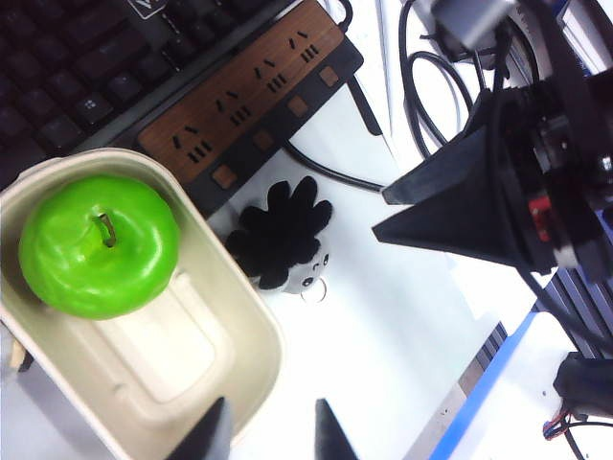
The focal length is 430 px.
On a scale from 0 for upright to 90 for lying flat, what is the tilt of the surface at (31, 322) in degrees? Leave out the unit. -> 15
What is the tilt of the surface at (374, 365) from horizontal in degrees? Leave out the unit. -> 0
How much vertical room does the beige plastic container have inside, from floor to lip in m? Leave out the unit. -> 0.05
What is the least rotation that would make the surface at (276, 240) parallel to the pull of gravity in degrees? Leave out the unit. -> 38
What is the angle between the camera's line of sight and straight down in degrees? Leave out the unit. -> 31
